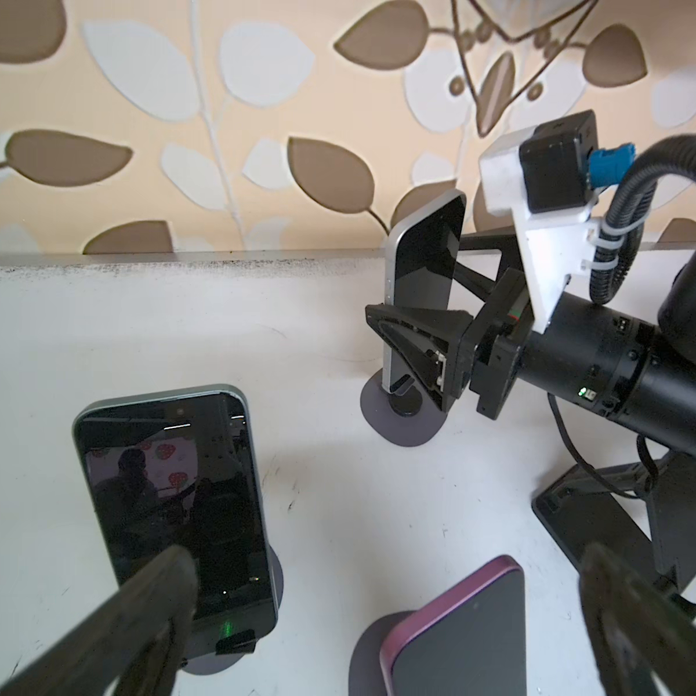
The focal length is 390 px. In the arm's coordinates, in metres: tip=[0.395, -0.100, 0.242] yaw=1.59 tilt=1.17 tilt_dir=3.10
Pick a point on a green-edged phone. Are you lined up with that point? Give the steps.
Green-edged phone: pixel (177, 512)
Where the gripper would land if lowered vertically: (337, 651)
Error right in the image ≈ -0.087 m
Error up in the image ≈ 0.043 m
Image right, in the arm's axes = (cos(yaw), sin(yaw)) = (cos(1.59), sin(1.59)) = (-0.019, 1.000)
Image up, in the arm's axes = (-sin(yaw), cos(yaw)) = (-1.000, -0.019)
Move = error right × image right + error up × image up = -0.087 × (-0.019, 1.000) + 0.043 × (-1.000, -0.019) = (-0.041, -0.088) m
Target = tip + move = (0.395, -0.100) + (-0.041, -0.088) = (0.354, -0.188) m
Length of the move = √((-0.041)² + (-0.088)²) = 0.097 m
Lined up (within 0.02 m)? 0.097 ≥ 0.02, so no
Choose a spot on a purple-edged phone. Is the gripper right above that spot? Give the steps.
Purple-edged phone: pixel (460, 627)
Where the gripper would land if lowered vertically: (337, 651)
Error right in the image ≈ 0.043 m
Error up in the image ≈ -0.002 m
Image right, in the arm's axes = (cos(yaw), sin(yaw)) = (cos(1.59), sin(1.59)) = (-0.019, 1.000)
Image up, in the arm's axes = (-sin(yaw), cos(yaw)) = (-1.000, -0.019)
Move = error right × image right + error up × image up = 0.043 × (-0.019, 1.000) + (-0.002) × (-1.000, -0.019) = (0.001, 0.043) m
Target = tip + move = (0.395, -0.100) + (0.001, 0.043) = (0.396, -0.057) m
Length of the move = √(0.001² + 0.043²) = 0.043 m
Lined up (within 0.02 m)? 0.043 ≥ 0.02, so no
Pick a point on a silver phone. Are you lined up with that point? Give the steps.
Silver phone: pixel (427, 265)
Where the gripper would land if lowered vertically: (337, 651)
Error right in the image ≈ 0.035 m
Error up in the image ≈ 0.179 m
Image right, in the arm's axes = (cos(yaw), sin(yaw)) = (cos(1.59), sin(1.59)) = (-0.019, 1.000)
Image up, in the arm's axes = (-sin(yaw), cos(yaw)) = (-1.000, -0.019)
Move = error right × image right + error up × image up = 0.035 × (-0.019, 1.000) + 0.179 × (-1.000, -0.019) = (-0.180, 0.032) m
Target = tip + move = (0.395, -0.100) + (-0.180, 0.032) = (0.215, -0.068) m
Length of the move = √((-0.180)² + 0.032²) = 0.183 m
Lined up (within 0.02 m)? 0.183 ≥ 0.02, so no
